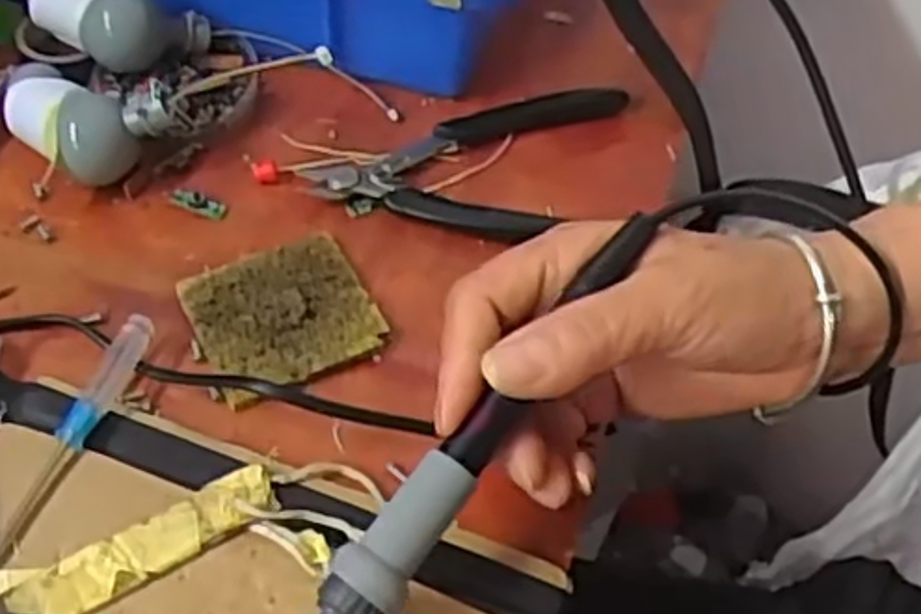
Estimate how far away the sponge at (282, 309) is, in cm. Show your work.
Opposite edges: (193, 351), (366, 288)
True size ≈ 6.9 cm
Apparent size = √((366 - 193)² + (351 - 288)²) = 184 px
Focal length ≈ 1100 px
Depth = focal length × true size / apparent size = 1100 × 6.9 / 184 = 41.2 cm
